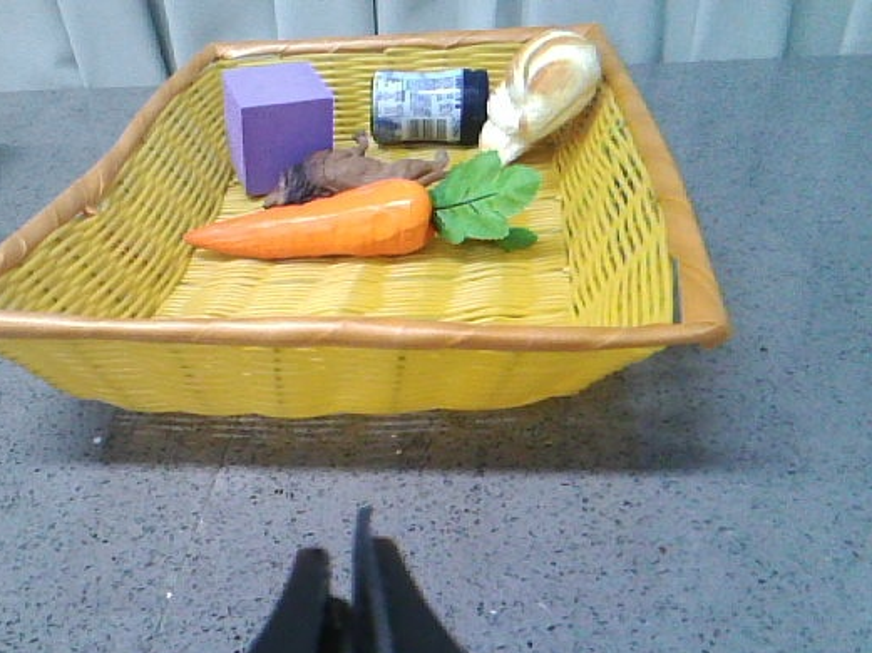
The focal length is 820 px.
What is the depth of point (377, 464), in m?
0.343
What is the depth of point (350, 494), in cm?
33.1
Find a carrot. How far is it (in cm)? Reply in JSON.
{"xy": [380, 218], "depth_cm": 44.0}
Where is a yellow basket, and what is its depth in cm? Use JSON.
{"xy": [369, 352], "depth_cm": 29.0}
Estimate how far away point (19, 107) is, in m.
0.757
